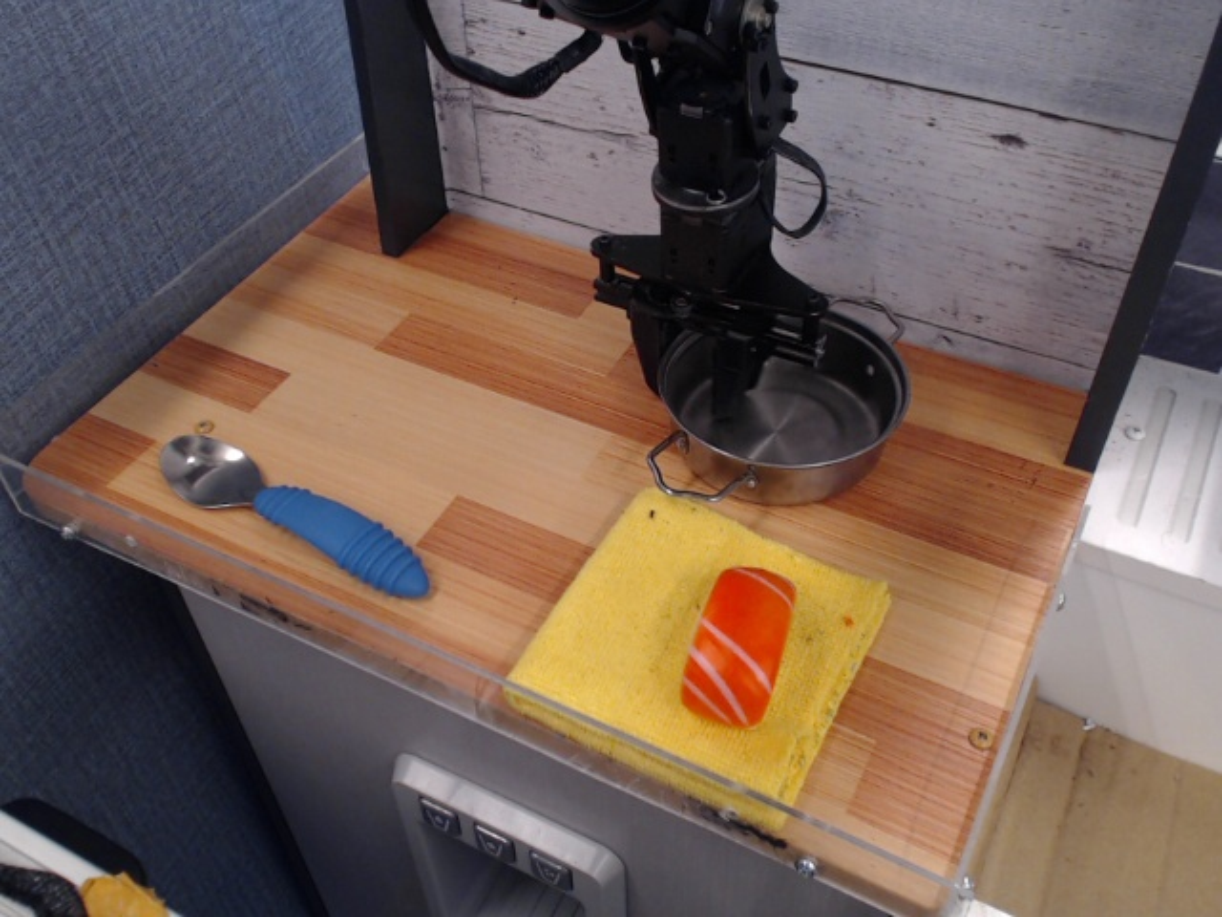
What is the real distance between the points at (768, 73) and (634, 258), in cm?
10.1
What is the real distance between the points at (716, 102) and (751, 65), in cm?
2.5
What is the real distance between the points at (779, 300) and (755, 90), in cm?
8.9
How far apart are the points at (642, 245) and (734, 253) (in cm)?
4.8
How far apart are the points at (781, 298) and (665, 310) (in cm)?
5.5
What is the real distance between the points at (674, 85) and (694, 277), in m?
0.076
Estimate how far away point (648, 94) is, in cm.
41.3
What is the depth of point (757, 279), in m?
0.461
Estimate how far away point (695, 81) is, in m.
0.415
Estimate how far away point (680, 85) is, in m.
0.414
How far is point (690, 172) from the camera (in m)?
0.422
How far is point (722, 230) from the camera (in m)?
0.433
